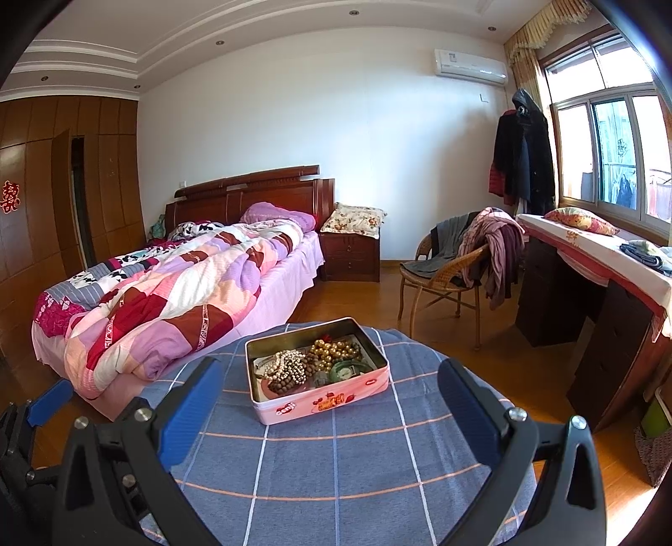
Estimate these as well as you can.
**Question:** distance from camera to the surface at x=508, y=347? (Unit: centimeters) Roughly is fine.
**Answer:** The surface at x=508, y=347 appears at a camera distance of 124 cm.

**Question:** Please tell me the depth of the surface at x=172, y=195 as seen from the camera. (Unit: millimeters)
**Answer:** Measured from the camera, the surface at x=172, y=195 is 2715 mm away.

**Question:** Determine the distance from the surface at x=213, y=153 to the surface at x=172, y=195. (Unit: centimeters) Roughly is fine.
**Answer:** The surface at x=213, y=153 and the surface at x=172, y=195 sit about 81 cm from each other.

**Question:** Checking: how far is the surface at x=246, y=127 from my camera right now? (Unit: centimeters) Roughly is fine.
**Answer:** The depth of the surface at x=246, y=127 is 231 cm.

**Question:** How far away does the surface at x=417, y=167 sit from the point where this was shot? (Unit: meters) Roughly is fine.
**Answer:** Relative to the camera, the surface at x=417, y=167 sits at a depth of 2.21 m.

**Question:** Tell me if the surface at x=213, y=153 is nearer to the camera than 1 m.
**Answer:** no

